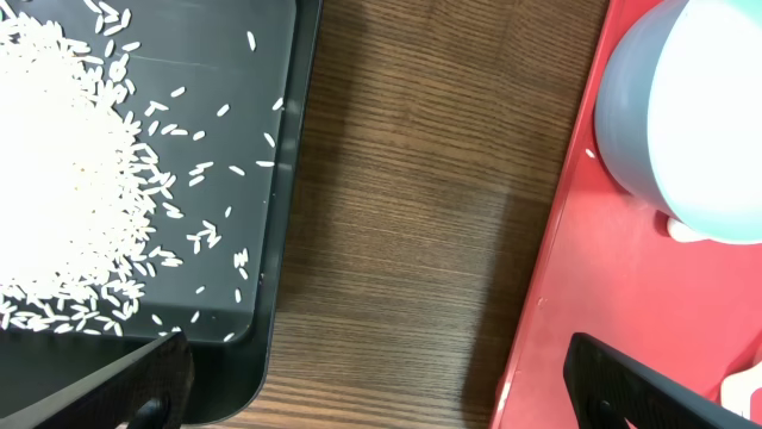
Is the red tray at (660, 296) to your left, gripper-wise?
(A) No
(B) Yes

A

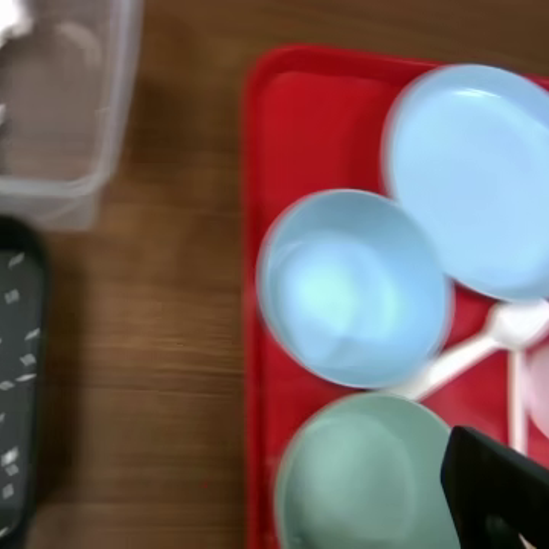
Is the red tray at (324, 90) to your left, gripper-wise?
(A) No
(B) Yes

A

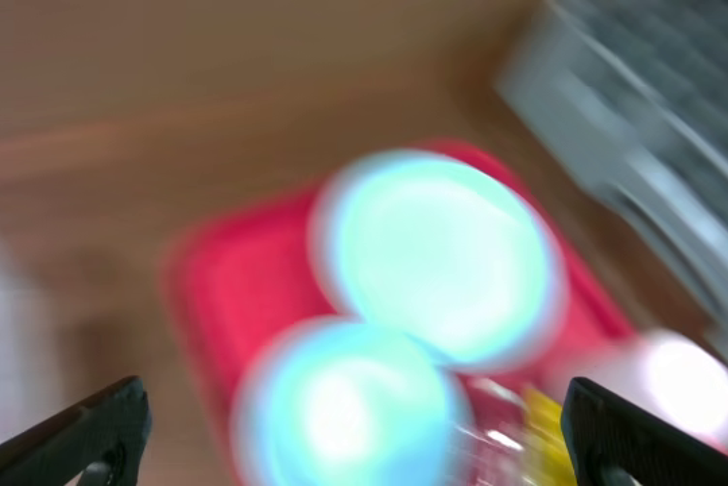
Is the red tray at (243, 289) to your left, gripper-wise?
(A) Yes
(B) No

A

